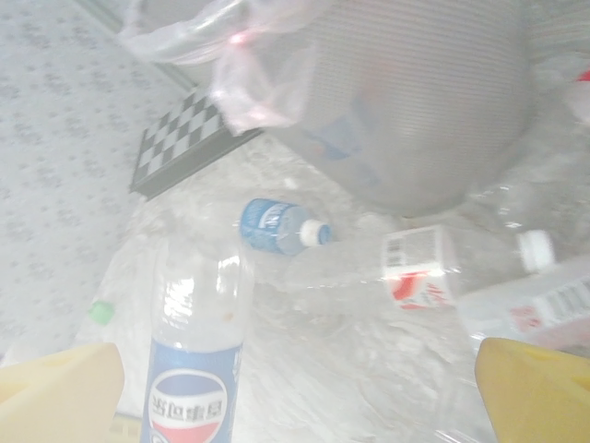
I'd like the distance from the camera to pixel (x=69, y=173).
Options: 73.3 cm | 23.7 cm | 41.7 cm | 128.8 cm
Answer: 73.3 cm
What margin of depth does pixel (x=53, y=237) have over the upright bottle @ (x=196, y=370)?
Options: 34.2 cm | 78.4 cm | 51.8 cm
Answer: 51.8 cm
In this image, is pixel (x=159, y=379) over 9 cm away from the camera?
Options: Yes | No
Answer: Yes
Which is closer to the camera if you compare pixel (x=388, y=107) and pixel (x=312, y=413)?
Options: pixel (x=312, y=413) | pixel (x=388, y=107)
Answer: pixel (x=388, y=107)
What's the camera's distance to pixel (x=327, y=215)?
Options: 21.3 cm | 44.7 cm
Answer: 44.7 cm
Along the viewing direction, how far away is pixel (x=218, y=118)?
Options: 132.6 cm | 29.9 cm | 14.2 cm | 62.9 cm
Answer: 62.9 cm
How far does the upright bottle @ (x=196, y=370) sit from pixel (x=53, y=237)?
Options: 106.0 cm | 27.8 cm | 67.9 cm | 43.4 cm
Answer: 67.9 cm
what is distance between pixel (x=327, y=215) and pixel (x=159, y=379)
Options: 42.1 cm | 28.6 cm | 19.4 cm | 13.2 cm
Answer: 28.6 cm
